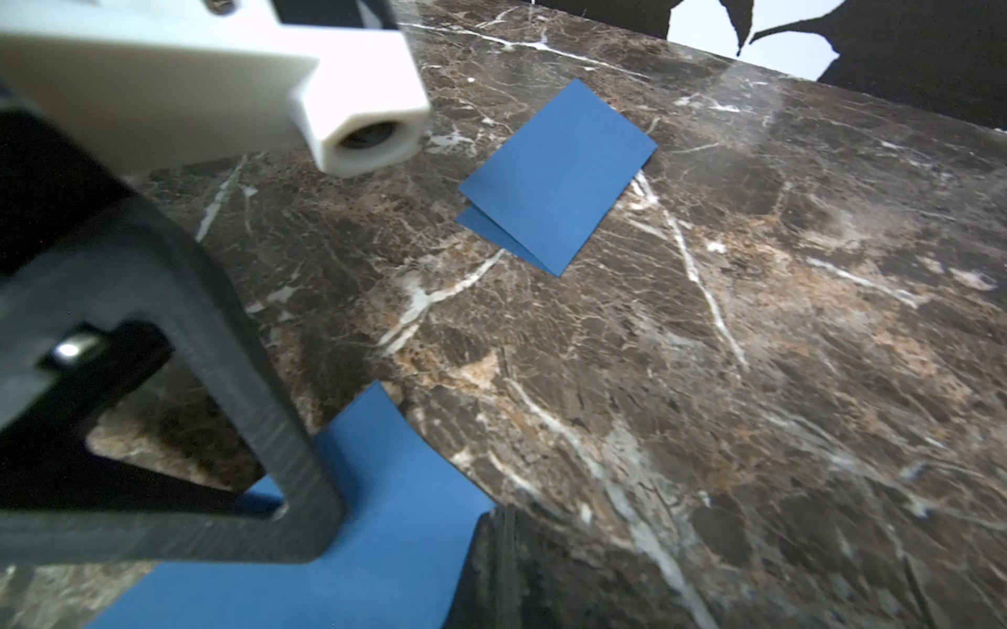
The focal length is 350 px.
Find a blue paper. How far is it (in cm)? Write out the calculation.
Location: (543, 191)
Endpoints: (507, 142), (604, 215)
Size in pixels = √((604 - 507)² + (215 - 142)²) = 121 px
Actual size ≈ 5.9 cm
Distance = focal length × actual size / size in pixels = 350 × 5.9 / 121 = 17.1 cm
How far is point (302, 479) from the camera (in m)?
0.09
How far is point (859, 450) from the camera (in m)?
0.12
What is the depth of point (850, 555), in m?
0.10
